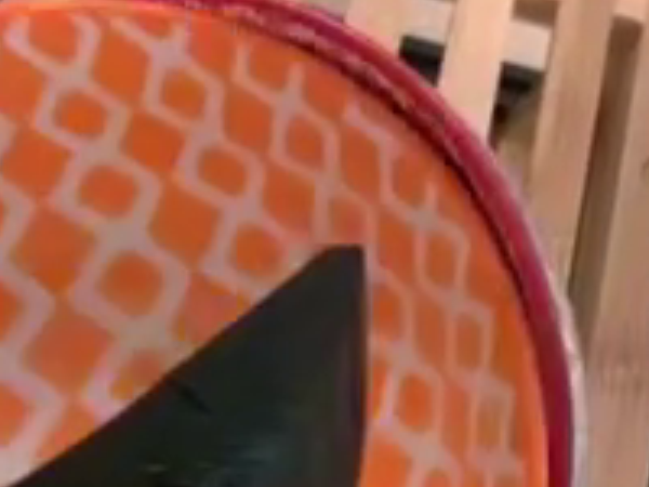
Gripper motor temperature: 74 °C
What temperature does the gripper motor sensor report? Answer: 74 °C
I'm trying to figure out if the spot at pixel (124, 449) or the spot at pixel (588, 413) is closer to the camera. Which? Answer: spot at pixel (124, 449)
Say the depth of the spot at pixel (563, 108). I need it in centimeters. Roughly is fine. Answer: 28
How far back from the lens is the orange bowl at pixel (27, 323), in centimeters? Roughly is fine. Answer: 16
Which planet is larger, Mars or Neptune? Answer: Neptune is much larger than Mars.
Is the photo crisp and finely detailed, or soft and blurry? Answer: The photo is soft and blurry, with little fine detail.
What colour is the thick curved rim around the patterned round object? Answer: Dark pinkish red
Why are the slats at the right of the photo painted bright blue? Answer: They aren't blue; the slats are a light brown wood colour.
